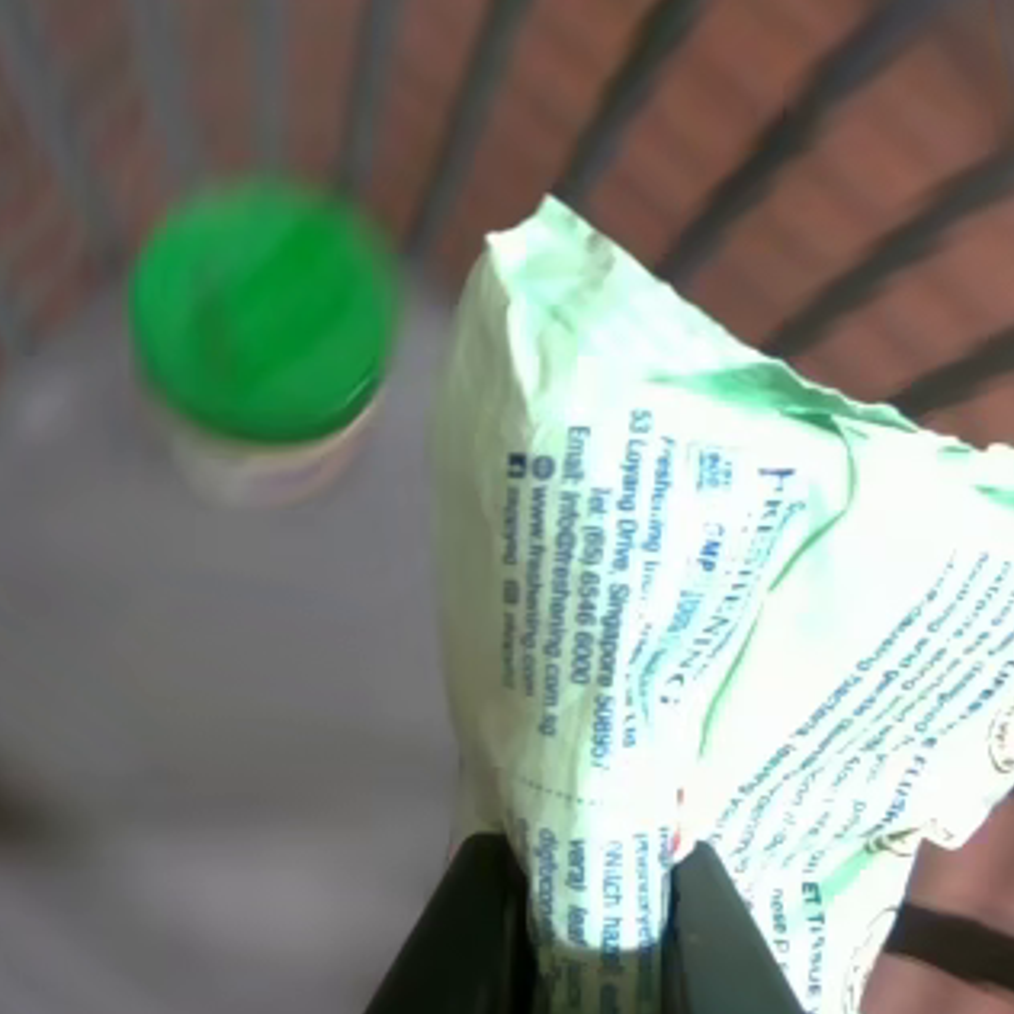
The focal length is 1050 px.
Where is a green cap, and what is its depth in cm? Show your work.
Location: (261, 283)
Endpoints: (133, 312), (396, 312)
Size in the image = 396 − 133 = 263 px
Real size ≈ 6.1 cm
Distance = focal length × real size ÷ size in the image = 1050 × 6.1 ÷ 263 = 24.4 cm
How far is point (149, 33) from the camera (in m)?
0.253
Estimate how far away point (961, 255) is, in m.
0.220
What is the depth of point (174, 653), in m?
0.305
